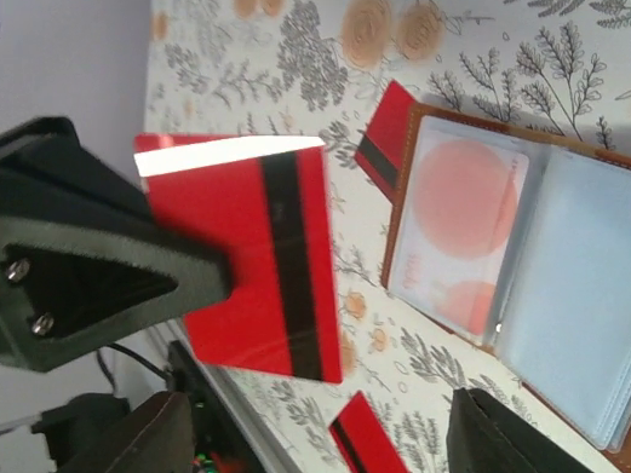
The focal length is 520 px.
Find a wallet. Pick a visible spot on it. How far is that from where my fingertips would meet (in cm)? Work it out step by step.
Where the fingertips would meet: pixel (326, 418), depth ≈ 9.5 cm
Wallet: pixel (568, 252), depth ≈ 19.6 cm
Ahead = object depth − fingertip depth = 19.6 − 9.5 = 10.1 cm
Right of the fingertips ≈ 9.4 cm
Down from the fingertips ≈ -2.7 cm
Total distance = √(ahead² + right² + down²) = √(10.1² + 9.4² + (-2.7)²) = 14.1 cm
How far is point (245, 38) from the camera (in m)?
0.40
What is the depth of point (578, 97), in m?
0.20
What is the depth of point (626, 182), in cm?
17.5
